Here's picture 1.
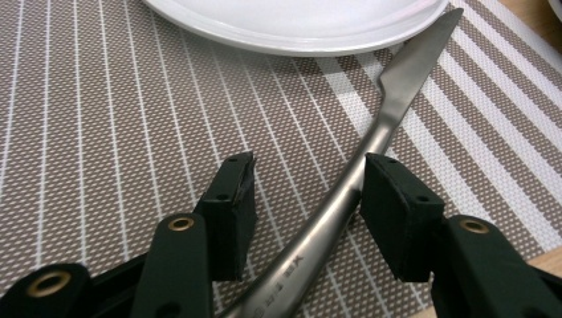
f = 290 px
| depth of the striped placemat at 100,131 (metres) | 0.121 |
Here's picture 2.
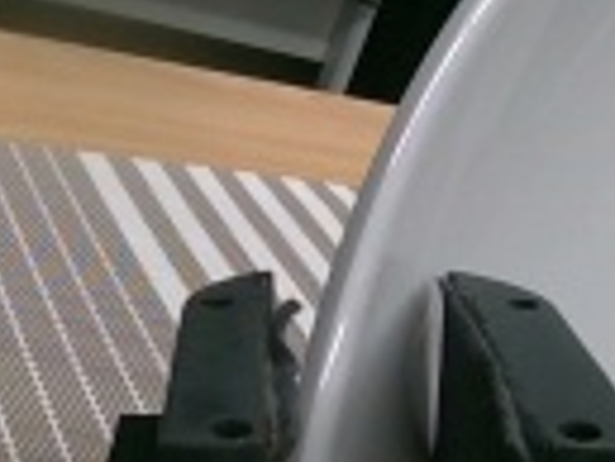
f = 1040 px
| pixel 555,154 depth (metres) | 0.126 |
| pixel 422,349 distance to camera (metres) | 0.101 |
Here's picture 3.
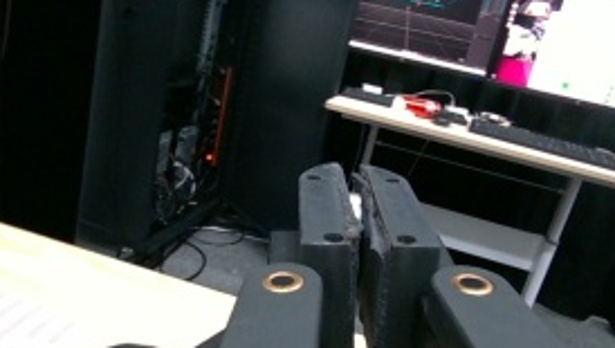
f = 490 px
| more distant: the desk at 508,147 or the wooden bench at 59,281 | desk |
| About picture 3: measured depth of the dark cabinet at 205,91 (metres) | 2.037 |
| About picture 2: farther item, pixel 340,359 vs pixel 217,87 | pixel 217,87 |
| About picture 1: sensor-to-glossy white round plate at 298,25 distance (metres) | 0.159 |
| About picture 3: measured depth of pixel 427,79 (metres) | 1.896 |
